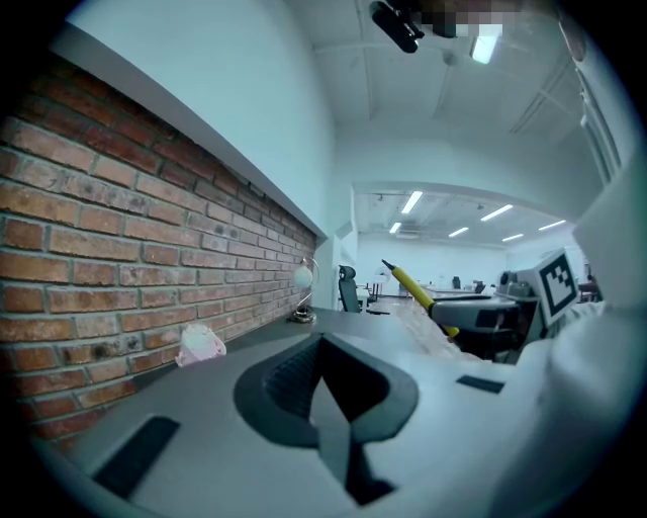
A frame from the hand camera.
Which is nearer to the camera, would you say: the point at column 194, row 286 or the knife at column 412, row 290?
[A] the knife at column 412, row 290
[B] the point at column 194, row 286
[A] the knife at column 412, row 290
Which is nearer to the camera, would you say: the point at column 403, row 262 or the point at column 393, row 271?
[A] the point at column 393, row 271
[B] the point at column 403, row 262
[A] the point at column 393, row 271
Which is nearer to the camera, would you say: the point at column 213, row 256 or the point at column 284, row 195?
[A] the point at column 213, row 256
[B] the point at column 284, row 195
[A] the point at column 213, row 256
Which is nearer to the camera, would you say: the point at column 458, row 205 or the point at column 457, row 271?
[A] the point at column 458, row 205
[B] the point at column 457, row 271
[A] the point at column 458, row 205
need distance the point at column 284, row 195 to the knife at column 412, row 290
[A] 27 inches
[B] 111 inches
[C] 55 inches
[A] 27 inches
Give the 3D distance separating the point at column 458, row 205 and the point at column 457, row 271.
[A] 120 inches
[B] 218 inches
[A] 120 inches
